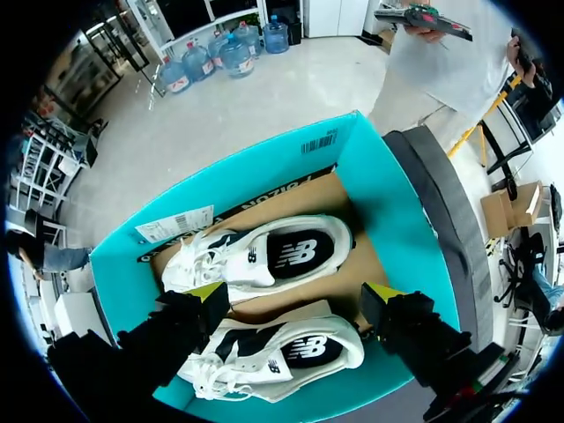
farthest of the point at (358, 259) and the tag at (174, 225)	The point at (358, 259).
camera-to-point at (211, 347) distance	186 mm.
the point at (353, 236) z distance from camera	281 mm.
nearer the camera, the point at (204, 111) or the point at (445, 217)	The point at (445, 217).
